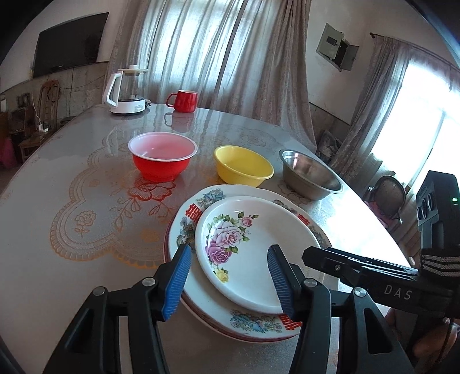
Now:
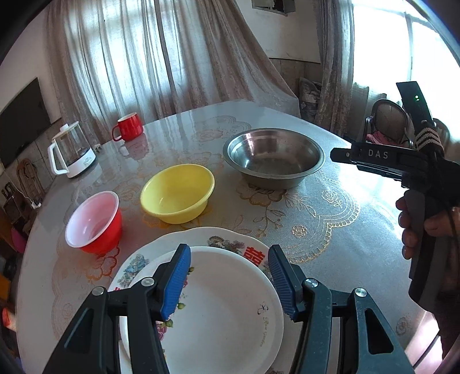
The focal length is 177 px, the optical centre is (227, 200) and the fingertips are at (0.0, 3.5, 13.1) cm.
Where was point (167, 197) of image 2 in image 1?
[230, 164]
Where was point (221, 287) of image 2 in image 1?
[277, 235]
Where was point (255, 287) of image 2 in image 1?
[303, 241]
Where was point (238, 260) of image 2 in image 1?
[295, 218]
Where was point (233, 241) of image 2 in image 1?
[290, 207]
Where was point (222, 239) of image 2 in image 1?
[283, 204]
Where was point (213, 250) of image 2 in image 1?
[278, 207]
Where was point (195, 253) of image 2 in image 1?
[265, 204]
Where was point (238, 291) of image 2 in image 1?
[288, 242]
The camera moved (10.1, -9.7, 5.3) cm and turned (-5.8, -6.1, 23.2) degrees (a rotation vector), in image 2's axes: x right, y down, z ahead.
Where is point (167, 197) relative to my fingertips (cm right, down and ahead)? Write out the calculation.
Match in image 1: (230, 164)
Lens distortion: small
Without the rotation = (230, 164) rotated by (5.8, 6.1, -23.2) degrees = (230, 143)
Parallax in x = 230 − 167 = 63 px
Pixels from centre = 230 − 227 = 3 px
Depth = (focal length × move right − pixels from centre × move ahead) ÷ parallax = (177 × 10.1 − 3 × 5.3) ÷ 63 = (1787.7 − 15.9) ÷ 63 = 1771.8 ÷ 63 = 28.1 cm
Right of the camera ≈ -10.0 cm
Down from the camera ≈ -0.5 cm
From the fingertips = (right, down, depth) − fingertips = (-10.0, -0.5, 28.1) − (0.0, 3.5, 13.1) = (-10.0, -4.0, 15.0) cm
If I closed now, would that point be between the fingertips? no
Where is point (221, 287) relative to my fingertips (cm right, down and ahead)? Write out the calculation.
Match in image 1: (277, 235)
Lens distortion: too large to triangulate
Estimated depth ≈ 16.3 cm
Right of the camera ≈ -0.6 cm
Down from the camera ≈ 8.7 cm
From the fingertips = (right, down, depth) − fingertips = (-0.6, 8.7, 16.3) − (0.0, 3.5, 13.1) = (-0.6, 5.2, 3.2) cm
If I closed now, would that point be between the fingertips? no
